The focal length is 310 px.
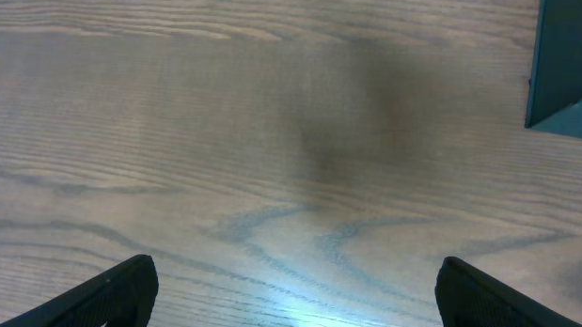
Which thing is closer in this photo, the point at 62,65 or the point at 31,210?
the point at 31,210

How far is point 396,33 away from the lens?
0.325m

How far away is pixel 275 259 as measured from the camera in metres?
0.291

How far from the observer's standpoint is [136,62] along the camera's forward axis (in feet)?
1.196

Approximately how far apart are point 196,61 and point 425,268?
0.322 m

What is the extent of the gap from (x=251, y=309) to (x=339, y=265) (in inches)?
3.64

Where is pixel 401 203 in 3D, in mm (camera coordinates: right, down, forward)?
(104, 38, 286)

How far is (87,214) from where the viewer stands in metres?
0.330

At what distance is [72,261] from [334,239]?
0.275 meters

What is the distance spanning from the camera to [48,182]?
0.346m

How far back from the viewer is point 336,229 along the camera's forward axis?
0.289 metres

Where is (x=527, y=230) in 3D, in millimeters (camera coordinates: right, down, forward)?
(209, 59, 264)

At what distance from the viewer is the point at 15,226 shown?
340mm

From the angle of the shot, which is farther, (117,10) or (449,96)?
(117,10)

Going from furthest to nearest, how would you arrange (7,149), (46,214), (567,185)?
(7,149) > (46,214) > (567,185)

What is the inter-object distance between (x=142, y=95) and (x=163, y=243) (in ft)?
0.563

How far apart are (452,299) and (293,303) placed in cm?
21.8

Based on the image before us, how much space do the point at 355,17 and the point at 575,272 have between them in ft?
1.037

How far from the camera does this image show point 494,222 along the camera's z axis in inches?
10.64

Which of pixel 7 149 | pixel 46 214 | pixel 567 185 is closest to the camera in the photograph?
pixel 567 185

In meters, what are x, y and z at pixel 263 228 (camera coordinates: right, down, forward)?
(-0.027, 0.064, 0.299)

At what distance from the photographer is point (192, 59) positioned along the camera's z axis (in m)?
0.355

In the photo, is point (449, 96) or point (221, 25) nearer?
point (449, 96)
